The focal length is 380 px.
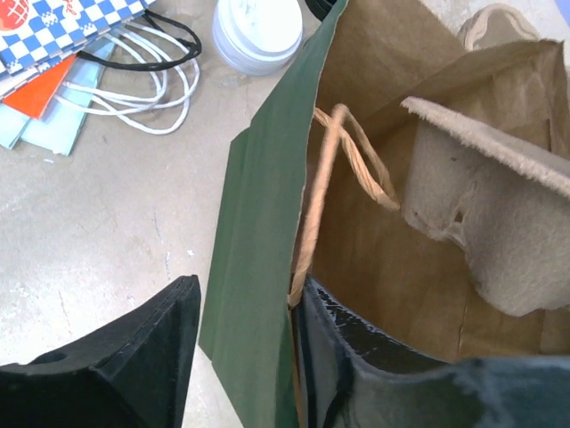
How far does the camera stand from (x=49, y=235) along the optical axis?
33.7cm

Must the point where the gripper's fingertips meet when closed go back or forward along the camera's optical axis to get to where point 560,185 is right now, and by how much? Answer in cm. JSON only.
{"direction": "back", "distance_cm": 5.9}

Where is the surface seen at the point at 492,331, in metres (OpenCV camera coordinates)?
(0.077, 0.044, 0.145)

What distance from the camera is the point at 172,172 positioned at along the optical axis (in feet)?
1.237

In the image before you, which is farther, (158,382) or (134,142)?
(134,142)

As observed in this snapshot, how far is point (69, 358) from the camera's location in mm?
67

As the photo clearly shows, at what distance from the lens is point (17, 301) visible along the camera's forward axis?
32.4 cm

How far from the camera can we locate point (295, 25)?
1.274 feet

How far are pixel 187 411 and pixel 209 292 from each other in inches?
4.70

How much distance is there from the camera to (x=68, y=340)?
335 millimetres

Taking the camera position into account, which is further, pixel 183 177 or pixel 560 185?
pixel 183 177

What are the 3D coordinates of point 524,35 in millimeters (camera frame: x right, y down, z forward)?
(273, -204, 450)

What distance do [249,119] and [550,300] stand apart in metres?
0.342

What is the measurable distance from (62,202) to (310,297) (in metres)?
0.311

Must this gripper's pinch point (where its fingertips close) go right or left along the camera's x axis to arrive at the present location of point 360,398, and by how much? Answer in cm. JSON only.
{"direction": "right", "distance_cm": 2.7}

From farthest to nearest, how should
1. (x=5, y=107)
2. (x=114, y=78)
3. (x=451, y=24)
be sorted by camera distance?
(x=451, y=24), (x=114, y=78), (x=5, y=107)

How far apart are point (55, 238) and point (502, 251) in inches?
13.97

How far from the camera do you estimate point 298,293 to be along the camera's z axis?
0.127 meters

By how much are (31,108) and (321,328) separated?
1.131ft

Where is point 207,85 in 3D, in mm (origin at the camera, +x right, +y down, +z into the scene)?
(-81, -134, 397)

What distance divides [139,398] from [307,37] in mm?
431

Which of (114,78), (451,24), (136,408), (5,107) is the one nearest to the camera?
(136,408)

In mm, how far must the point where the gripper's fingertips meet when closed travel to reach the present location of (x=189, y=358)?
34

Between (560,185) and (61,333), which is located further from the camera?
(61,333)

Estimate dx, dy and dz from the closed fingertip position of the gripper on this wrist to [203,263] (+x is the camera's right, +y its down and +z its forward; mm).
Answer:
(-67, 23, 231)

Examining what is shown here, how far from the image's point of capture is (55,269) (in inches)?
13.25

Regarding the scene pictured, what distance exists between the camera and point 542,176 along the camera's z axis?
0.297ft
